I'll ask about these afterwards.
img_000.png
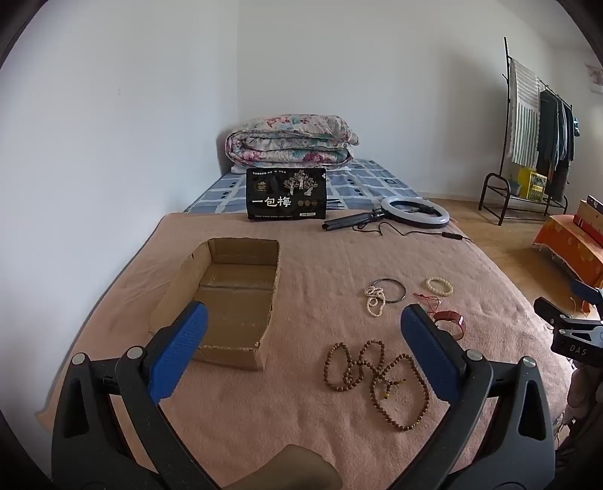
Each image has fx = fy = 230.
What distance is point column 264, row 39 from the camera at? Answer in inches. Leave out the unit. 48.7
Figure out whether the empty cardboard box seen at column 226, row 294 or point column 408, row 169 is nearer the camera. empty cardboard box seen at column 226, row 294
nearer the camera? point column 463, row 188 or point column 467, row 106 point column 467, row 106
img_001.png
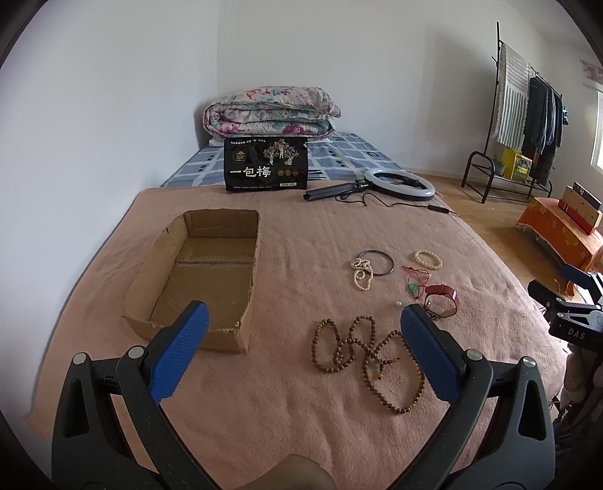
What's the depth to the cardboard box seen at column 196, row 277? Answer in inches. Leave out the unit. 14.6
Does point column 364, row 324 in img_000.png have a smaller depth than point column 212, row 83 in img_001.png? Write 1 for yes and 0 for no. 1
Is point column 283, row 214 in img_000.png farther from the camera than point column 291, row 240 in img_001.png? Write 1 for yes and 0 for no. 1
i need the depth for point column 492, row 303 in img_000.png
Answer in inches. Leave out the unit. 14.1
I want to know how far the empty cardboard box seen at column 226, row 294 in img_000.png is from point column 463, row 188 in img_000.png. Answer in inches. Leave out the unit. 90.0
